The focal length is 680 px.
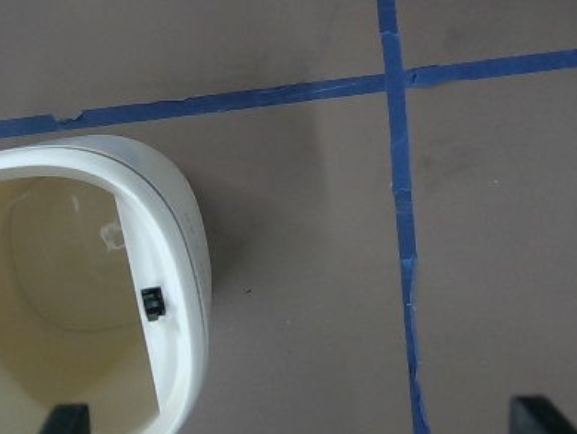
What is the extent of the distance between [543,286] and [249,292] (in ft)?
0.549

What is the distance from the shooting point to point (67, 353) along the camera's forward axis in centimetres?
37.7

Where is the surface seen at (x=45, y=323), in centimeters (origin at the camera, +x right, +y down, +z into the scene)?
(-13.7, 6.0, 38.3)

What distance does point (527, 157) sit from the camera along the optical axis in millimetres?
385

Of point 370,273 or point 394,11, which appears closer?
point 394,11

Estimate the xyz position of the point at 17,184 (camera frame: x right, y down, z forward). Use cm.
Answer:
(-14.8, -1.8, 36.7)

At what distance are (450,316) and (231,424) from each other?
0.463ft

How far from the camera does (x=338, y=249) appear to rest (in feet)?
1.278

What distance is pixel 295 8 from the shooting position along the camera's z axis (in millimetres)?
360

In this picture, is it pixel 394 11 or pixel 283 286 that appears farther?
pixel 283 286

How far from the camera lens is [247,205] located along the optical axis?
0.381 meters

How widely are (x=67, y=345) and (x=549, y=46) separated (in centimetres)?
31.1

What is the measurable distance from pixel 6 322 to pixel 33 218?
58 mm

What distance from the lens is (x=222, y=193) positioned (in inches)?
14.89

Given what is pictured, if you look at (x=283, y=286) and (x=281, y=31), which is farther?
(x=283, y=286)

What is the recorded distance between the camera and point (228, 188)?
37.8cm

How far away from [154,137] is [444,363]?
210 millimetres

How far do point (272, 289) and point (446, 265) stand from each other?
0.324ft

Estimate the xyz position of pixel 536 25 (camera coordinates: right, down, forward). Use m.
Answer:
(0.134, -0.103, 0.370)

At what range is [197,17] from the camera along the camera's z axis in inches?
14.07

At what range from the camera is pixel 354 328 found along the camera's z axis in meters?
0.400
